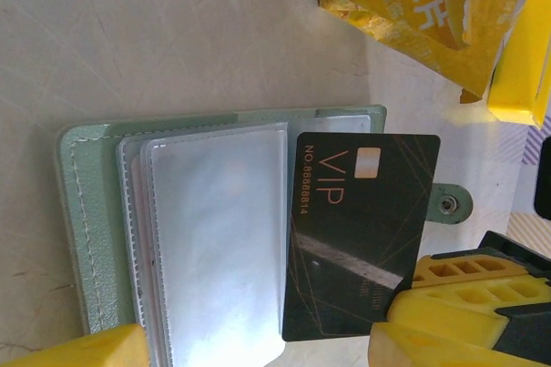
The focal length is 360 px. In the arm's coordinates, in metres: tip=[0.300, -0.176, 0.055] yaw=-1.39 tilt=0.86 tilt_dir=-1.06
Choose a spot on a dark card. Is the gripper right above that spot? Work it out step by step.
Dark card: pixel (362, 184)
Spot straight below the gripper: (193, 310)
Error right in the picture ≈ 0.058 m
Error up in the picture ≈ 0.035 m
Picture right, in the arm's axes = (cos(yaw), sin(yaw)) = (cos(-1.39), sin(-1.39)) = (0.180, -0.984)
Picture up, in the arm's axes = (-sin(yaw), cos(yaw)) = (0.984, 0.180)
Move = error right * picture right + error up * picture up = 0.058 * (0.180, -0.984) + 0.035 * (0.984, 0.180) = (0.045, -0.051) m
Goal = tip + move = (0.300, -0.176) + (0.045, -0.051) = (0.345, -0.227) m
Distance to move = sqrt(0.045^2 + (-0.051)^2) = 0.068 m
Lined up (within 0.02 m)? 0.068 >= 0.02, so no
